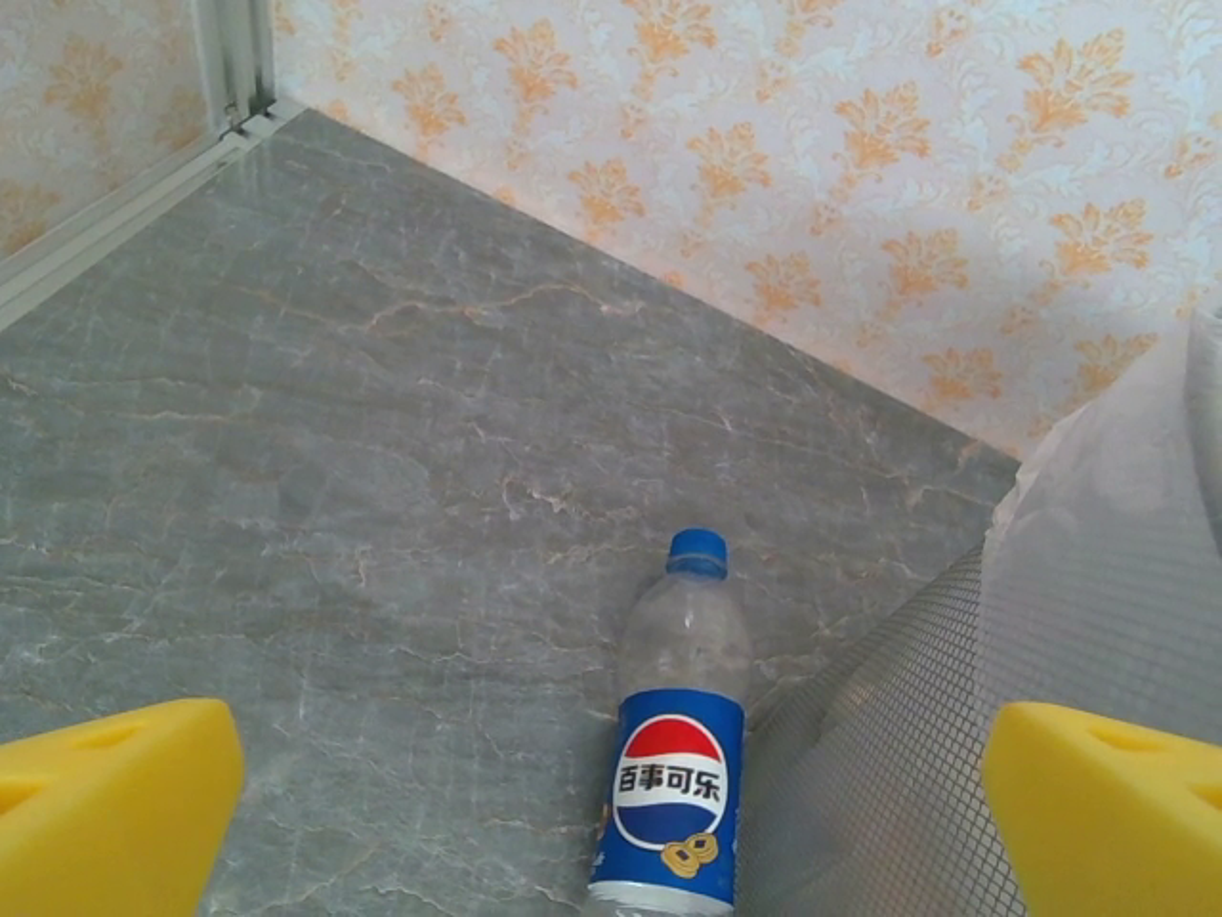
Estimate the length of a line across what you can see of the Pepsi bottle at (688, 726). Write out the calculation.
Physical span ≈ 5.3 cm
Endpoints: (620, 721), (743, 730)
Span in the image = sqrt((743 - 620)^2 + (730 - 721)^2) = 123 px
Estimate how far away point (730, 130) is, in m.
0.471
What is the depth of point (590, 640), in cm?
38.2
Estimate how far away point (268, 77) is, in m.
0.557
